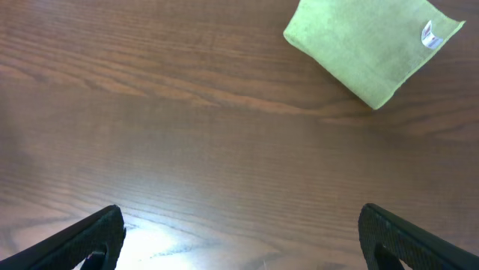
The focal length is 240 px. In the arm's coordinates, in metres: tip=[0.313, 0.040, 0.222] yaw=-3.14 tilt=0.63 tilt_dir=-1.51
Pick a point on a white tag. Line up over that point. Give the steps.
White tag: pixel (431, 41)
Where the gripper would land: (245, 195)
Gap right in the picture ~ 0.263 m
Gap up in the picture ~ 0.213 m
Picture right, in the arm's axes = (cos(yaw), sin(yaw)) = (cos(-3.14), sin(-3.14)) = (-1.000, -0.002)
Picture up, in the arm's axes = (-sin(yaw), cos(yaw)) = (0.002, -1.000)
Move = gap right * picture right + gap up * picture up = 0.263 * (-1.000, -0.002) + 0.213 * (0.002, -1.000) = (-0.263, -0.214) m
New position = tip + move = (0.313, 0.040) + (-0.263, -0.214) = (0.050, -0.174) m
Length of the move = sqrt((-0.263)**2 + (-0.214)**2) = 0.339 m
Lined up already (within 0.02 m)? 0.339 >= 0.02, so no
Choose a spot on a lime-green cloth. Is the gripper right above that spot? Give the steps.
Lime-green cloth: pixel (358, 34)
Where the gripper would land: (245, 195)
Gap right in the picture ~ 0.158 m
Gap up in the picture ~ 0.220 m
Picture right, in the arm's axes = (cos(yaw), sin(yaw)) = (cos(-3.14), sin(-3.14)) = (-1.000, -0.002)
Picture up, in the arm's axes = (-sin(yaw), cos(yaw)) = (0.002, -1.000)
Move = gap right * picture right + gap up * picture up = 0.158 * (-1.000, -0.002) + 0.220 * (0.002, -1.000) = (-0.158, -0.220) m
New position = tip + move = (0.313, 0.040) + (-0.158, -0.220) = (0.155, -0.180) m
Length of the move = sqrt((-0.158)**2 + (-0.220)**2) = 0.271 m
Lined up (within 0.02 m)? 0.271 >= 0.02, so no
